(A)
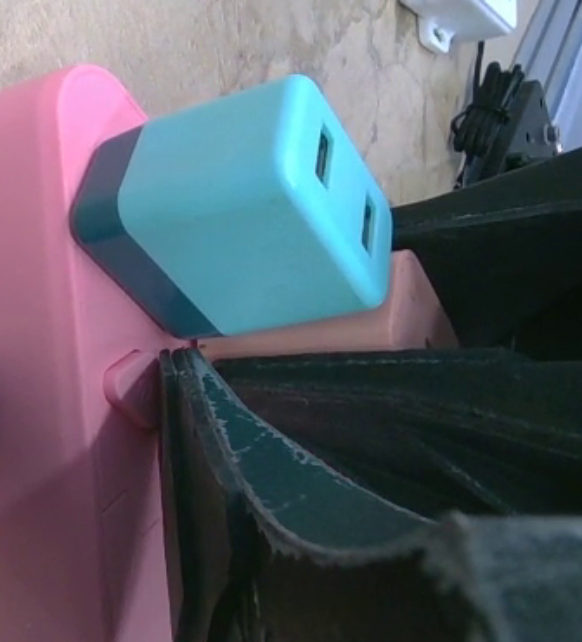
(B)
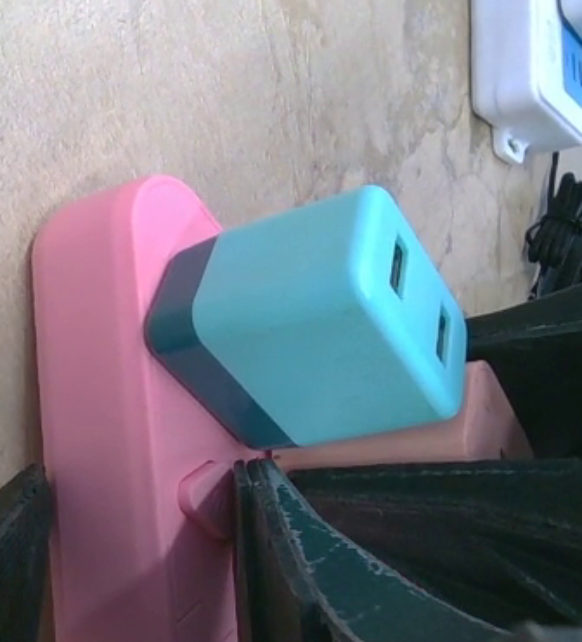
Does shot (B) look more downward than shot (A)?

no

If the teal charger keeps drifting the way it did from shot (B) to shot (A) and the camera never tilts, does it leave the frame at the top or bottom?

top

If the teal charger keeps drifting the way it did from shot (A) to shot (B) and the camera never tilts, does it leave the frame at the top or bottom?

bottom

